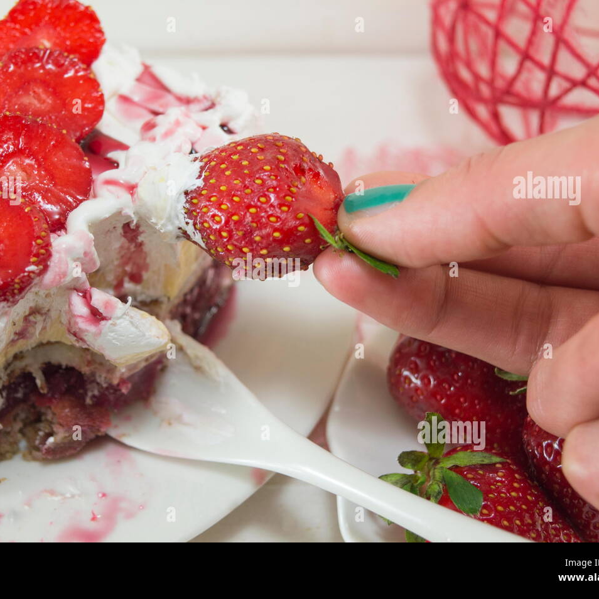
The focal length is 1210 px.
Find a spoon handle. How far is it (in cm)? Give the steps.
Pixel: (377, 495)
Opposite edges: (265, 448), (527, 541)
Span in pixels = sqrt((527 - 265)^2 + (541 - 448)^2) = 278 px
Actual span ≈ 5.5 cm
Depth = focal length * actual span / span in pixels = 1210 * 5.5 / 278 = 23.9 cm
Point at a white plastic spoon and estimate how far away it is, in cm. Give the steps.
Pixel: (268, 442)
Opposite edges: (154, 397), (526, 540)
Span in pixels = sqrt((526 - 154)^2 + (540 - 397)^2) = 399 px
Actual span ≈ 8.7 cm
Depth = focal length * actual span / span in pixels = 1210 * 8.7 / 399 = 26.4 cm
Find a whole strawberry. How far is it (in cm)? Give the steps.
Pixel: (481, 491)
Opposite edges: (399, 457), (579, 539)
Span in pixels = sqrt((579 - 399)^2 + (539 - 457)^2) = 198 px
Actual span ≈ 4.0 cm
Depth = focal length * actual span / span in pixels = 1210 * 4.0 / 198 = 24.4 cm
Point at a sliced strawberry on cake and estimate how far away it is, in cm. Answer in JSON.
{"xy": [20, 166], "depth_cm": 24.6}
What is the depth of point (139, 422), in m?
0.272
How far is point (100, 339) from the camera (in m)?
0.250
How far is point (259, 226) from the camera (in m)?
0.231
